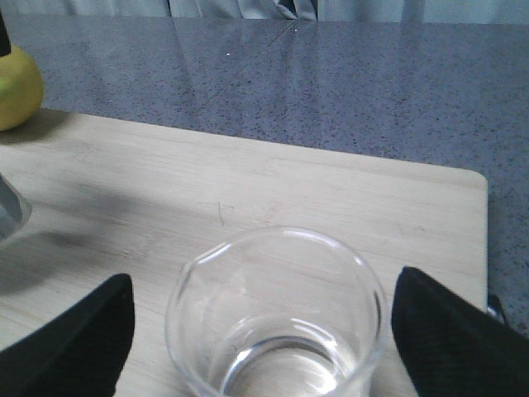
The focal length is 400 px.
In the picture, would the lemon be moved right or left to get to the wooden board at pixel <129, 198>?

right

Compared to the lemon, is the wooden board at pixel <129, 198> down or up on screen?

down

